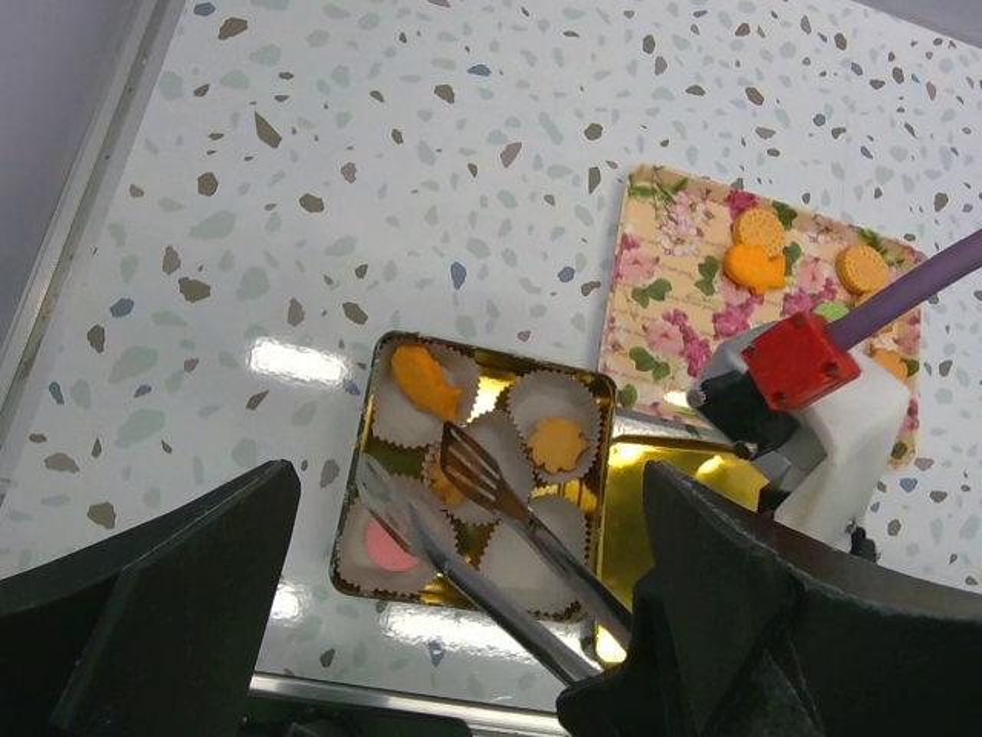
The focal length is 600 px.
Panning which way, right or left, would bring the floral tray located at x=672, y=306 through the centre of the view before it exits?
Right.

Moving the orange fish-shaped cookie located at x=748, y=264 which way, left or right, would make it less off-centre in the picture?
Left.

